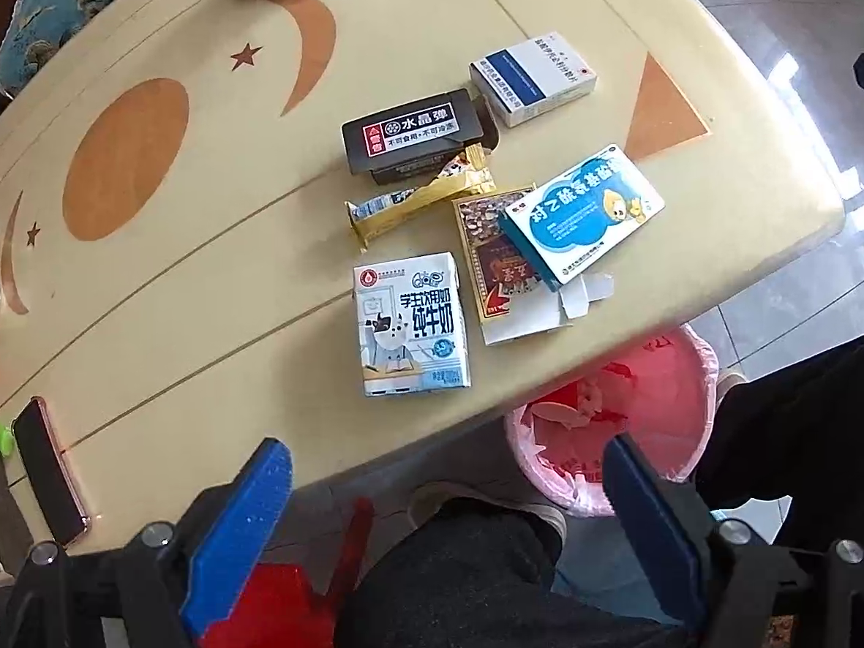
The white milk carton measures 2.6 in across.
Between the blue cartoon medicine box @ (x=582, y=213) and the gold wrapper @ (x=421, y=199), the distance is 4.2 in.
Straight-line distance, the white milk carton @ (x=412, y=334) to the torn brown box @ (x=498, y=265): 2.9 in.
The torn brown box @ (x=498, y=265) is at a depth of 11.5 in.
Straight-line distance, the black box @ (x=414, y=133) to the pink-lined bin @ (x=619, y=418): 23.3 in.
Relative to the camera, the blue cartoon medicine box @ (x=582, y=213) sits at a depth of 10.9 in.
